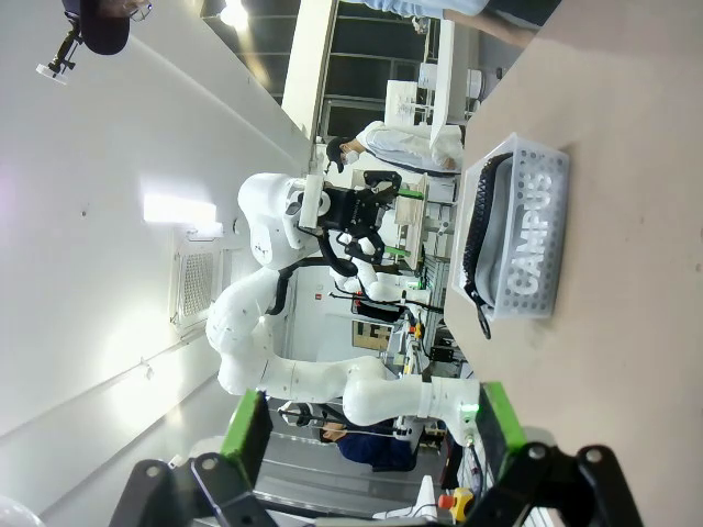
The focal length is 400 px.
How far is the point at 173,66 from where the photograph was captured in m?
2.335

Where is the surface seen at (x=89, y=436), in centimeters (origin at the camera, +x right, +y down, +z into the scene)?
(-155.6, 97.6, 183.9)

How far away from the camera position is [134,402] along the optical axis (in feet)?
7.601

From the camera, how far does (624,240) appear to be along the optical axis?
284 mm

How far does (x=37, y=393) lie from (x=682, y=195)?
2.313 metres

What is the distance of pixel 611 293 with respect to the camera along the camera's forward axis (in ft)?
0.979

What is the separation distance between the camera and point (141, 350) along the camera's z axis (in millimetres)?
2423

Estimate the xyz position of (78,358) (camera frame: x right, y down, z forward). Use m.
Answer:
(-1.525, 0.485, 1.804)

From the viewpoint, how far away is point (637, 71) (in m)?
0.250

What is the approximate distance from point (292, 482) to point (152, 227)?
8.585 feet

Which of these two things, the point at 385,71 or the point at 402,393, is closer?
the point at 402,393

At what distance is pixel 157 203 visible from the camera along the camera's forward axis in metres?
2.498

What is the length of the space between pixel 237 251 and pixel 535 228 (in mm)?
3844

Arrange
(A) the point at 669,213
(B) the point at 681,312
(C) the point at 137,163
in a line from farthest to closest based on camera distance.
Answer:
1. (C) the point at 137,163
2. (A) the point at 669,213
3. (B) the point at 681,312

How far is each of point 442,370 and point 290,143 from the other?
3859mm

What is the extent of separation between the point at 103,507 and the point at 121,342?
3.709 ft

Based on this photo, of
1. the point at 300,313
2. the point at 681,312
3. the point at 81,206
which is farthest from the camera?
the point at 300,313

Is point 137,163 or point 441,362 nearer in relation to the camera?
point 137,163

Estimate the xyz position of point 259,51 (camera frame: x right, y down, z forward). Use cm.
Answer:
(-146.4, -348.5, 549.0)

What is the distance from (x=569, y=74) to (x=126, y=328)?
2.610 metres

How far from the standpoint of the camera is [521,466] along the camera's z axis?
3.93 inches

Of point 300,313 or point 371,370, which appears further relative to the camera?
point 300,313

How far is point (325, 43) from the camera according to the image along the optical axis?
5412 mm
